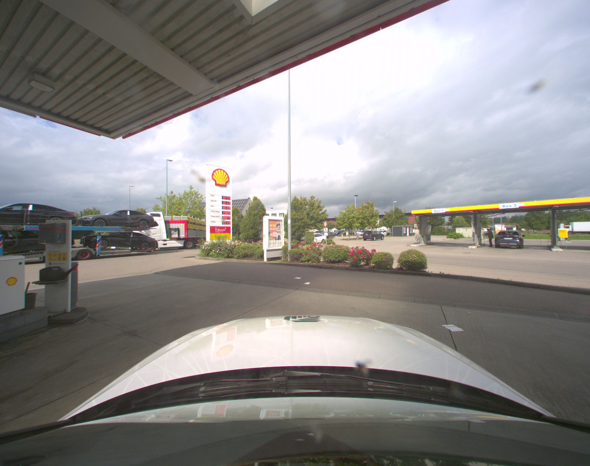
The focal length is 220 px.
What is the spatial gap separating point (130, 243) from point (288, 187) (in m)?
14.4

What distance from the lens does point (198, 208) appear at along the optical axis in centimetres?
6217

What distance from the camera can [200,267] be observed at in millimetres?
11037

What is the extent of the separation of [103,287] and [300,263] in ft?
23.9

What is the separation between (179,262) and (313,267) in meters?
8.83

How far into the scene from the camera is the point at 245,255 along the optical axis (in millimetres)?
13656

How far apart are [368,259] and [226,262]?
25.7 feet

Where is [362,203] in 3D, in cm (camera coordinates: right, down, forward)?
(1210, -536, 4194)

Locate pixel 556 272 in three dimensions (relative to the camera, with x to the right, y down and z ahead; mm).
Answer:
(10454, 1625, 8955)

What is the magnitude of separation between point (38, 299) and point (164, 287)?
3163 millimetres

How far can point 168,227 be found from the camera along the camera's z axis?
22.7 meters

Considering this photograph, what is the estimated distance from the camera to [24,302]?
3436 mm

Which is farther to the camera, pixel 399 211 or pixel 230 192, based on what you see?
pixel 399 211

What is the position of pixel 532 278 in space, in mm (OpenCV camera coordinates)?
(8277, 1624, 7819)

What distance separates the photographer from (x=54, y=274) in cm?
410

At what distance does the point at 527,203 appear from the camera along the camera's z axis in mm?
16896

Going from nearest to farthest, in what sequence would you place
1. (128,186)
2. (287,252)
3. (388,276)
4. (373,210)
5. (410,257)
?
(388,276) → (410,257) → (287,252) → (373,210) → (128,186)

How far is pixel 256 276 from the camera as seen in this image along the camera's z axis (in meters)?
8.24

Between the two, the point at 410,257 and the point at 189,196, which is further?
the point at 189,196

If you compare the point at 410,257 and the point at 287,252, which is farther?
the point at 287,252

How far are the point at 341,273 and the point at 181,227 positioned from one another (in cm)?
2062

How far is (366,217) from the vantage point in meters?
44.7

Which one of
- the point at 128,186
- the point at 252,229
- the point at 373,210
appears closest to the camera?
the point at 252,229
